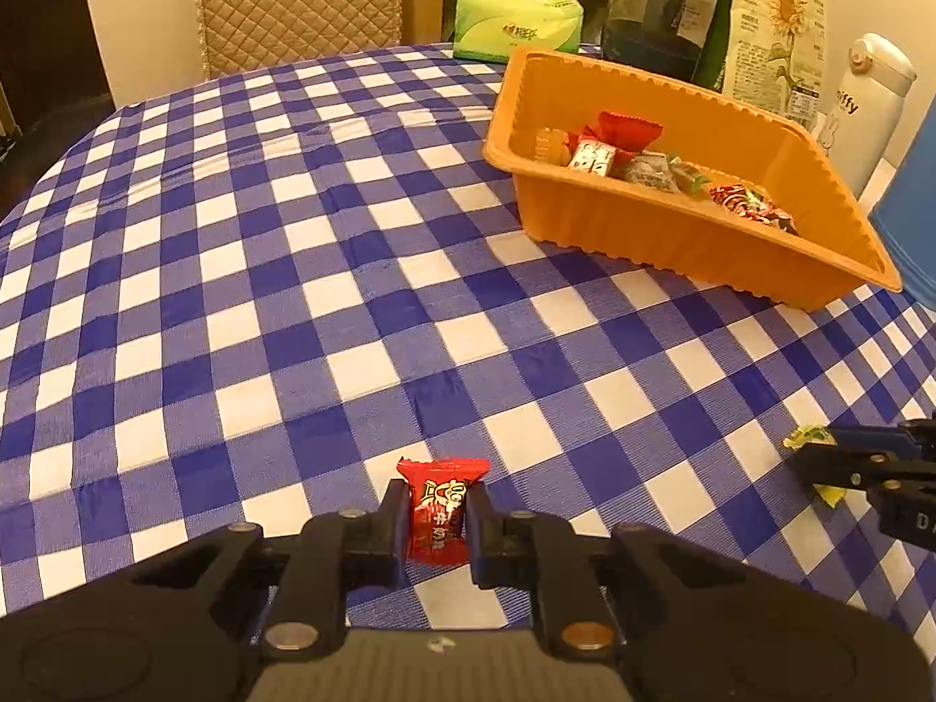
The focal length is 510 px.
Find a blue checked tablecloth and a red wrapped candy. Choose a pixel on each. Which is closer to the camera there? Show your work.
Blue checked tablecloth: pixel (249, 278), depth: about 26.4 cm
Red wrapped candy: pixel (441, 507), depth: about 14.0 cm
Depths: 14.0 < 26.4
Closer to the camera: red wrapped candy
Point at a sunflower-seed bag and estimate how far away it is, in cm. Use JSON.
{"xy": [775, 28], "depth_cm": 33.5}
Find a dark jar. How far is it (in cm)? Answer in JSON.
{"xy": [656, 8], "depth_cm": 37.6}
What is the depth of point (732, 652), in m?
0.050
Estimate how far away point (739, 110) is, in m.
0.329
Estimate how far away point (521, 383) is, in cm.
23.3
